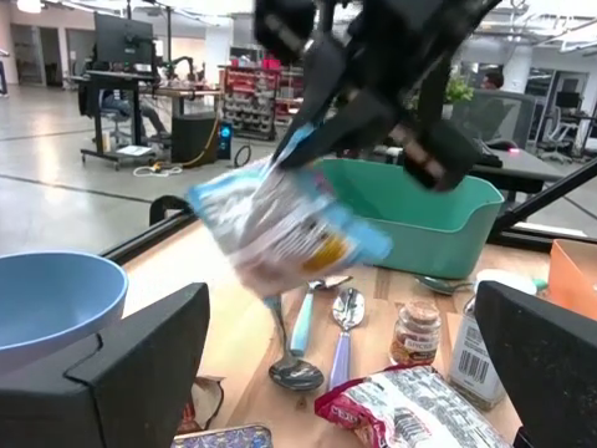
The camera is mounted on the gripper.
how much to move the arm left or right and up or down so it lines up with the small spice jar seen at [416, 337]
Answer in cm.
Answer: 8.6 right, 15.9 down
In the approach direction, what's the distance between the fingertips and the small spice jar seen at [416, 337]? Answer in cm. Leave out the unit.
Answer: 20.8
